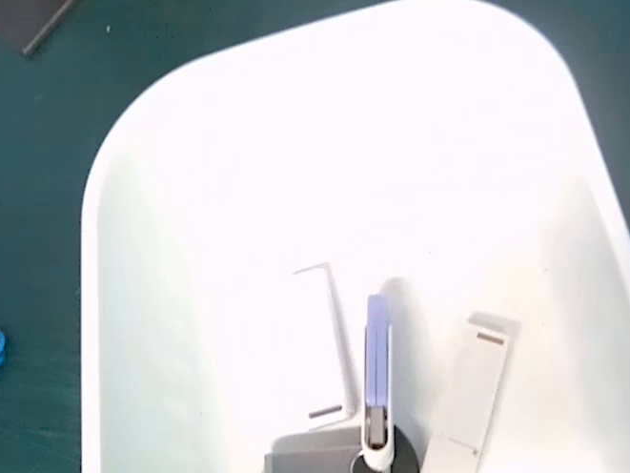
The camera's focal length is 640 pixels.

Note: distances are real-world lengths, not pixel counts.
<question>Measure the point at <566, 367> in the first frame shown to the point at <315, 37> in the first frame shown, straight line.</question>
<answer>Straight line: 144 millimeters.</answer>
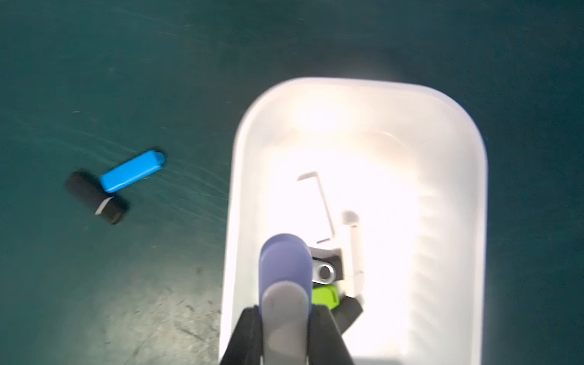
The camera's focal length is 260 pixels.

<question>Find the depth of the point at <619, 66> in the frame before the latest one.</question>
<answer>It's about 279 millimeters away.</answer>
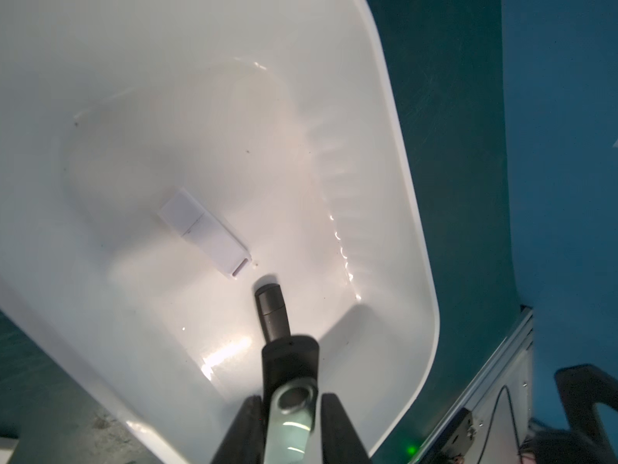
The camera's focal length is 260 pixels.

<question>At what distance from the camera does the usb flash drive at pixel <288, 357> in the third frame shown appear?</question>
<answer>About 81 millimeters from the camera.</answer>
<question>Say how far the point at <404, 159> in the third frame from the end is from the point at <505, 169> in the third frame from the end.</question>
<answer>Best guess: 43 millimeters.</answer>
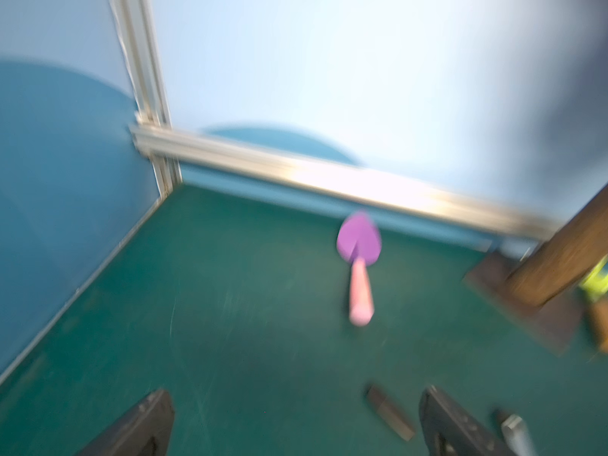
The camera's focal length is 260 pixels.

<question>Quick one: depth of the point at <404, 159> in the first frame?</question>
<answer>275 millimeters, roughly.</answer>
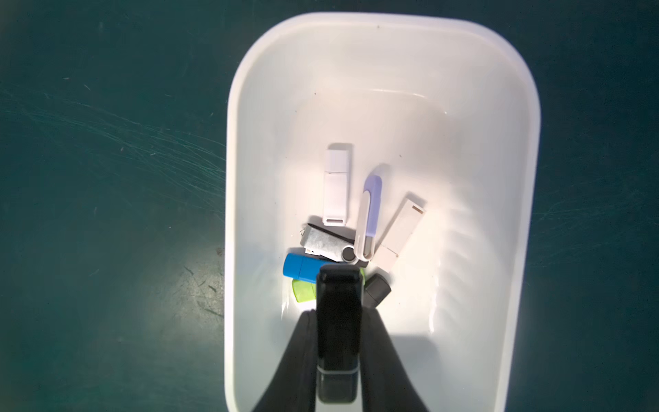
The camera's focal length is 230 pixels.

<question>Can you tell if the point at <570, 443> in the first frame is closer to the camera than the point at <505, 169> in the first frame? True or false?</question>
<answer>true</answer>
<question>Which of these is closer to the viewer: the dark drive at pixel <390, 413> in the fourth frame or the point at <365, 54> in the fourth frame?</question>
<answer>That would be the dark drive at pixel <390, 413> in the fourth frame.</answer>
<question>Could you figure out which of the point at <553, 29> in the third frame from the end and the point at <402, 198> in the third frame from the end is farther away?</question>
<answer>The point at <553, 29> in the third frame from the end is further.</answer>
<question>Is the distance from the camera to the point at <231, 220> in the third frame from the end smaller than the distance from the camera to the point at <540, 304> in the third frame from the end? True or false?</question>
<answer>true</answer>
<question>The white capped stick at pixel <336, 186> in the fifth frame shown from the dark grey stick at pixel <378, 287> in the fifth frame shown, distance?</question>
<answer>85 millimeters</answer>
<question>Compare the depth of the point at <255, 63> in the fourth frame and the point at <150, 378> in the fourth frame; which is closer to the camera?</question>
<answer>The point at <150, 378> in the fourth frame is closer.</answer>
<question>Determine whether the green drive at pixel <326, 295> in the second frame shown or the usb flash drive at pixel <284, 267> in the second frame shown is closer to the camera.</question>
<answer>Pretty sure it's the usb flash drive.</answer>
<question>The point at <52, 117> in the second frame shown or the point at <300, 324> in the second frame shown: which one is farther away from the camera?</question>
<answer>The more distant is the point at <52, 117> in the second frame shown.</answer>
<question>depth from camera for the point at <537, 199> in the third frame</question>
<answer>Its depth is about 359 millimeters.</answer>
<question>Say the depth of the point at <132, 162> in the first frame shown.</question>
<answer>Roughly 241 millimeters.</answer>
